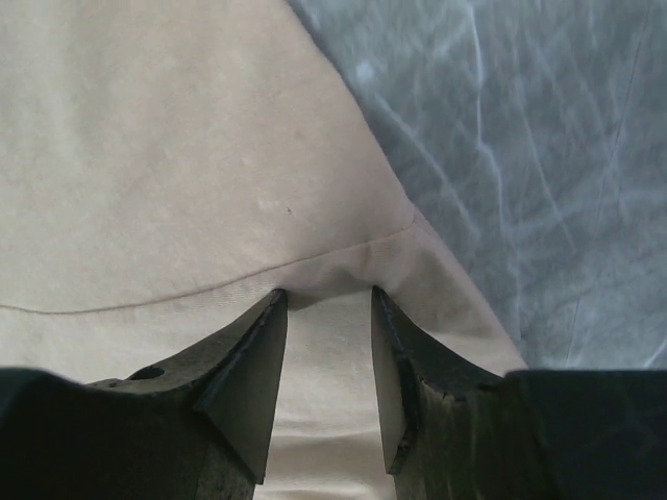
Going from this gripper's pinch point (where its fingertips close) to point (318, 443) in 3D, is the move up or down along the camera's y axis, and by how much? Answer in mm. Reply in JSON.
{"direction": "down", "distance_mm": 72}

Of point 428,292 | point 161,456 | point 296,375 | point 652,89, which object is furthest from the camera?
point 296,375

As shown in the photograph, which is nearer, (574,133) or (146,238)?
(574,133)

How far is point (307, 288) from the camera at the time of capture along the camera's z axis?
14.8 centimetres

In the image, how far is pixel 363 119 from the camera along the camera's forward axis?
12.3cm

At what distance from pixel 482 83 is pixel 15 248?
0.18 meters

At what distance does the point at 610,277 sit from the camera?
0.14 m

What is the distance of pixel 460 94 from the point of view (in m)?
0.12

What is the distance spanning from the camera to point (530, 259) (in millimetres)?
138

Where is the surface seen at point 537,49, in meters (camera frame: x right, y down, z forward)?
(0.053, -0.054, 0.110)

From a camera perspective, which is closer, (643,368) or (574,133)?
(574,133)

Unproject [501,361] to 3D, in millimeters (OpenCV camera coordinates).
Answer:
(61, 43, 155)

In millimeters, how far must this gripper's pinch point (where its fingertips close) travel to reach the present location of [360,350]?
27

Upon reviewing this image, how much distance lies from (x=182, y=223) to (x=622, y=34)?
144 millimetres

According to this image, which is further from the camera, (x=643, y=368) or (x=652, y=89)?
(x=643, y=368)

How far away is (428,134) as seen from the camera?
0.12 meters

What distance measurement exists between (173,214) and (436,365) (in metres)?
0.11

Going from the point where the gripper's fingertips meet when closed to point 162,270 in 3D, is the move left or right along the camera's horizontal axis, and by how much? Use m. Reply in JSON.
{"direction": "left", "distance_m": 0.063}

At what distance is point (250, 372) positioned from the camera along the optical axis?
0.09 m

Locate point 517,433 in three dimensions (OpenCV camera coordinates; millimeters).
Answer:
(14, 15, 33)

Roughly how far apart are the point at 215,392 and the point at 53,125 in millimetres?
116

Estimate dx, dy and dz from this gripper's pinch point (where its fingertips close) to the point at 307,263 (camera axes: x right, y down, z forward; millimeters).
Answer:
(-6, -13, -7)

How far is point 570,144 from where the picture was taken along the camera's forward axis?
0.12m

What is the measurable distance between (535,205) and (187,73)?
11.5 centimetres

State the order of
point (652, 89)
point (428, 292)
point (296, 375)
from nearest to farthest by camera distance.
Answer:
point (652, 89) < point (428, 292) < point (296, 375)

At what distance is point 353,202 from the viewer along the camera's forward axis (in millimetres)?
133

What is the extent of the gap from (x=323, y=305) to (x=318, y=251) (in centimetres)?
2.4
